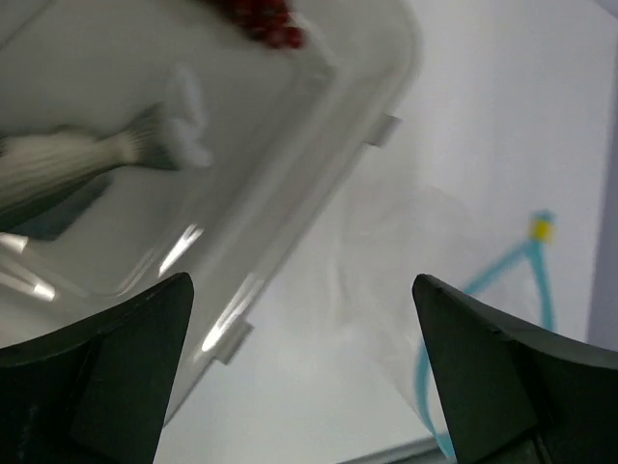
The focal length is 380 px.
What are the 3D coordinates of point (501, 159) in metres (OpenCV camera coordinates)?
(0.271, -0.108, 0.529)

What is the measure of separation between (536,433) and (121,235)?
1.037ft

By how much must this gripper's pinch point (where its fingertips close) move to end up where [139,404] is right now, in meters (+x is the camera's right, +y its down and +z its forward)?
(-0.044, 0.026, -0.048)

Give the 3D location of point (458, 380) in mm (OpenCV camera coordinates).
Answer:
(43, 42, 108)

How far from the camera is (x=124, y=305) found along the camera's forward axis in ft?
0.345

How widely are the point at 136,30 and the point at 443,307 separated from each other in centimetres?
32.2

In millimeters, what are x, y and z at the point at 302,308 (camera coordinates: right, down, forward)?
(-8, 78, 400)

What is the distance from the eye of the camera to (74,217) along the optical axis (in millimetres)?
295

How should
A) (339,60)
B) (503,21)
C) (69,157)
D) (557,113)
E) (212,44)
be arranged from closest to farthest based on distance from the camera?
(69,157), (212,44), (339,60), (503,21), (557,113)

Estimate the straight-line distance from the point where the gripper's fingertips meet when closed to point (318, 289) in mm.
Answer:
260

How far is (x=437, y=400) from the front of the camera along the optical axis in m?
0.508

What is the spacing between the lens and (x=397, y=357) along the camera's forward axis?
468mm

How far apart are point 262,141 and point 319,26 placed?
13.3 centimetres

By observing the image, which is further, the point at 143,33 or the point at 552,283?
the point at 552,283

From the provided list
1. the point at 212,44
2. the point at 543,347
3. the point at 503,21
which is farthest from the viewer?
the point at 503,21

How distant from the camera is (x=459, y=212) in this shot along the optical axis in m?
0.498

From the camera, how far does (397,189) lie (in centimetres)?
44.6

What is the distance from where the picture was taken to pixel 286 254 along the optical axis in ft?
1.264

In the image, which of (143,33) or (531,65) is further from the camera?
(531,65)

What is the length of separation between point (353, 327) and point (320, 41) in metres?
0.309

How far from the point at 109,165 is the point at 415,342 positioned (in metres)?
0.397

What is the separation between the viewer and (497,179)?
0.529 m

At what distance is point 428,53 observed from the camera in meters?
0.450

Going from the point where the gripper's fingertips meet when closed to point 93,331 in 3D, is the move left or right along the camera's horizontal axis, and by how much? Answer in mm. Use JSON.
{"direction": "left", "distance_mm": 48}

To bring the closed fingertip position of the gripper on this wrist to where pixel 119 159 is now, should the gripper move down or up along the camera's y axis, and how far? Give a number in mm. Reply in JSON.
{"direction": "up", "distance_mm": 81}

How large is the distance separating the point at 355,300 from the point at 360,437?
0.172m
